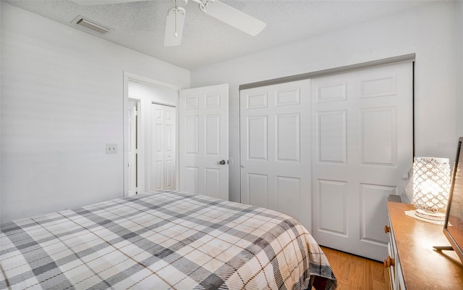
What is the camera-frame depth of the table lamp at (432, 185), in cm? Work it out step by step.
Edge pixels: (431, 157), (431, 220)
Physical span parallel to the image plane ≈ 34.9 cm
Span in the image = 220 − 157 = 63 px
Focal length ≈ 210 px
Distance from the camera = focal length × physical span ÷ span in the image = 210 × 34.9 ÷ 63 = 116.3 cm
